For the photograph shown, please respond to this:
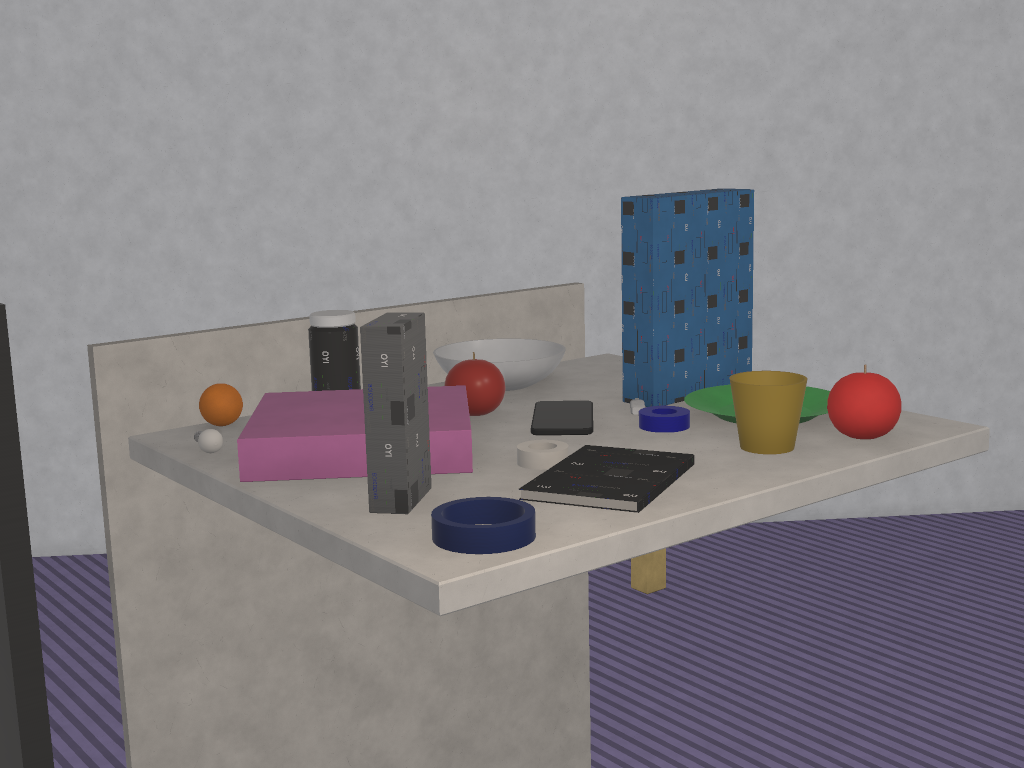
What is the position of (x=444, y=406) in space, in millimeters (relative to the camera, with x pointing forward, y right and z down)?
(1501, -78, 26)

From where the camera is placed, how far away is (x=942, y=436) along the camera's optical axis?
1.497 m

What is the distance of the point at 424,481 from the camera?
131.2 cm

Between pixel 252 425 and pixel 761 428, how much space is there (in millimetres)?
562

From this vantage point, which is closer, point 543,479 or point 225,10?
point 543,479

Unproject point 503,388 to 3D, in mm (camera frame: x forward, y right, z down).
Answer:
(1645, -11, 6)

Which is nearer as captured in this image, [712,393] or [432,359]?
[712,393]

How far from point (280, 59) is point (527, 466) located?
8.443 feet

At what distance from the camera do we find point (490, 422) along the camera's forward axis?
1621mm

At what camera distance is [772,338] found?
394.7 centimetres

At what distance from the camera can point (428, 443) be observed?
1325 mm

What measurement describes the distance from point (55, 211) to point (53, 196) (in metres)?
0.043

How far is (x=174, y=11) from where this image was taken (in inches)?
142.86

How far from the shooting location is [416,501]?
1283 millimetres

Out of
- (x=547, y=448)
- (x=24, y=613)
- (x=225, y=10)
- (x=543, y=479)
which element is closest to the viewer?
(x=24, y=613)

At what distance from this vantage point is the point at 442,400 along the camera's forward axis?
153.3 centimetres

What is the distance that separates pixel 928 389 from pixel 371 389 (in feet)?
10.250
